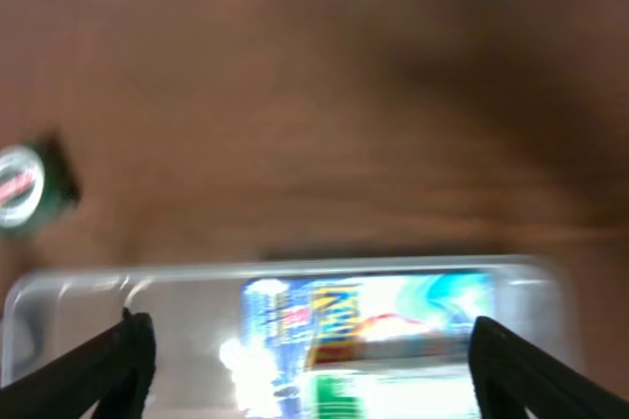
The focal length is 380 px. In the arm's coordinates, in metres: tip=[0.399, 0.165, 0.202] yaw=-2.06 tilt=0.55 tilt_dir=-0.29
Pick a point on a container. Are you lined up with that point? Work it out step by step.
Container: at (66, 303)
Going straight down, the gripper lands at: (340, 283)
Gap right in the image ≈ -0.241 m
Gap up in the image ≈ -0.026 m
Image right, in the arm's axes = (cos(yaw), sin(yaw)) = (cos(-2.06), sin(-2.06)) = (-0.470, -0.883)
Image up, in the arm's axes = (-sin(yaw), cos(yaw)) = (0.883, -0.470)
Move = gap right * image right + gap up * image up = -0.241 * (-0.470, -0.883) + (-0.026) * (0.883, -0.470) = (0.090, 0.225) m
New position = tip + move = (0.399, 0.165) + (0.090, 0.225) = (0.489, 0.390) m
Distance to move = sqrt(0.090^2 + 0.225^2) = 0.242 m
Lined up (within 0.02 m)? 0.242 >= 0.02, so no
